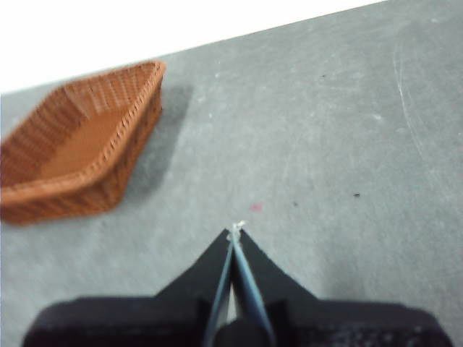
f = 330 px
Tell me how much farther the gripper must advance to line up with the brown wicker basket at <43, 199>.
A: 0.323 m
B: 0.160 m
B: 0.160 m
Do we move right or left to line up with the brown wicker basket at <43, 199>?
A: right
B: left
B: left
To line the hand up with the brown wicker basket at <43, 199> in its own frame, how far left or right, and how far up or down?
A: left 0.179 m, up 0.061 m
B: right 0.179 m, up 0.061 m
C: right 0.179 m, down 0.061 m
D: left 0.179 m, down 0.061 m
D: left 0.179 m, down 0.061 m
